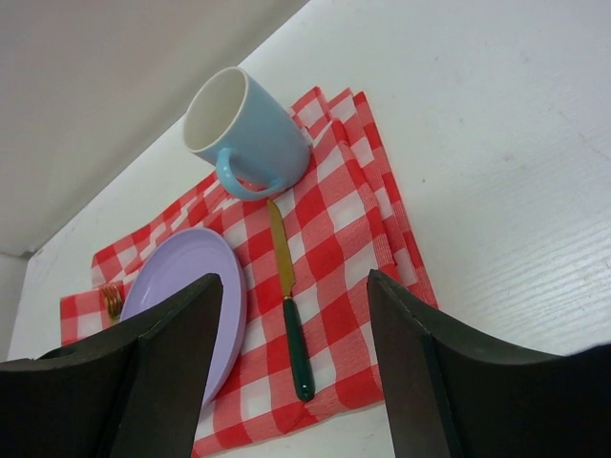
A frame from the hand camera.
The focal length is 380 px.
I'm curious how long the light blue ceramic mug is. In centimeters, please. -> Approximately 11.7 cm.
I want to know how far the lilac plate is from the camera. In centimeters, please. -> Approximately 41.4 cm.
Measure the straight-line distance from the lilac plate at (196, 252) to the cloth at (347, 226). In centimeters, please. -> Approximately 19.2 cm.
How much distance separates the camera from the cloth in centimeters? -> Approximately 30.2 cm.
